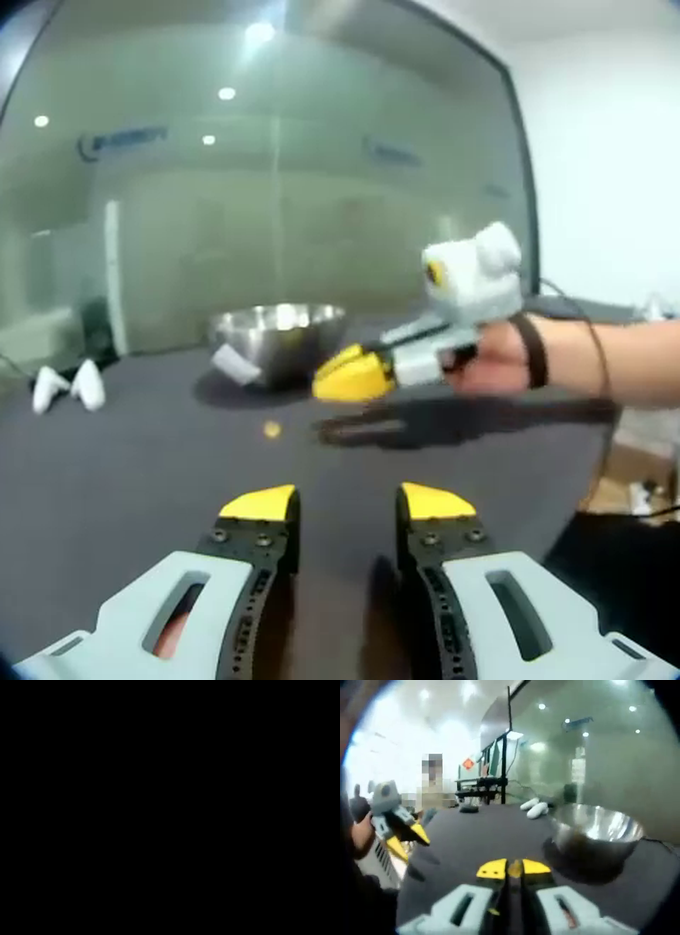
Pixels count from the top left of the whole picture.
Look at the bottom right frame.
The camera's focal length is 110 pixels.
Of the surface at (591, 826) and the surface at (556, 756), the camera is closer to the surface at (591, 826).
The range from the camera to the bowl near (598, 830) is 21.5 cm.
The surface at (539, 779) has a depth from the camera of 89.8 cm.
